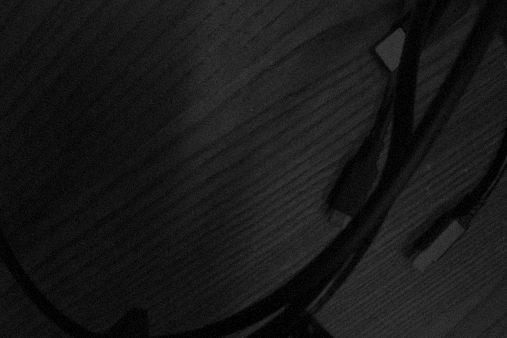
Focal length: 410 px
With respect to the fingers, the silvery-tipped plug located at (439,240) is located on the right.
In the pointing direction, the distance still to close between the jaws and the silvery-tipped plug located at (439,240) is 3.6 inches.
